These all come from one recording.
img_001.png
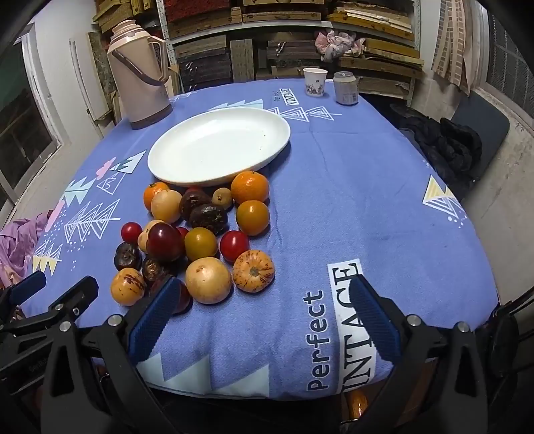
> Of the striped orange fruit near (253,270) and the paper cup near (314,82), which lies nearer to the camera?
The striped orange fruit
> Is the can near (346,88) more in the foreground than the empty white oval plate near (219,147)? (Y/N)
N
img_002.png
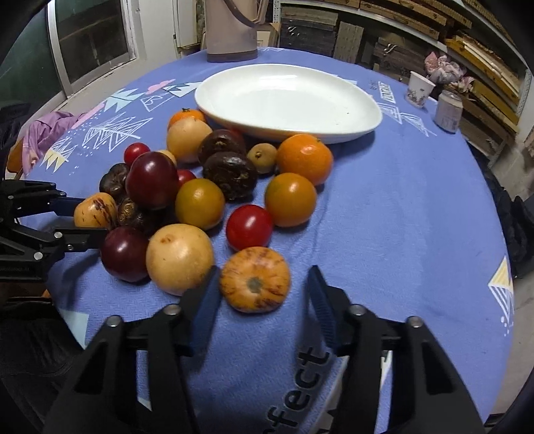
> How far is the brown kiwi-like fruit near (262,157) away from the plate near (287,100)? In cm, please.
16.1 cm
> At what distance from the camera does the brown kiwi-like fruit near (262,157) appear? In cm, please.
16.8 cm
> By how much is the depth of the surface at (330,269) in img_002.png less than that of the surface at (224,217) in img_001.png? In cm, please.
9.2 cm
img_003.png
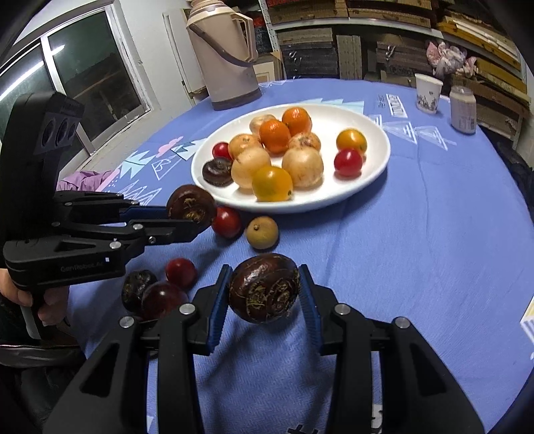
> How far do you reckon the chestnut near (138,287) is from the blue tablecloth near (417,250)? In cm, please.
25.3 cm
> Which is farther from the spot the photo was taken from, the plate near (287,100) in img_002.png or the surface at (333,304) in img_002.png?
The plate near (287,100) in img_002.png
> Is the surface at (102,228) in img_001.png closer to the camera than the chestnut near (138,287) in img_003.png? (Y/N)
N
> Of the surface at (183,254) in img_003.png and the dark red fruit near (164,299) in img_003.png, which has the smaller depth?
The dark red fruit near (164,299) in img_003.png
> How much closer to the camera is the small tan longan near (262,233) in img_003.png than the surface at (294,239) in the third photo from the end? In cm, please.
5.8 cm
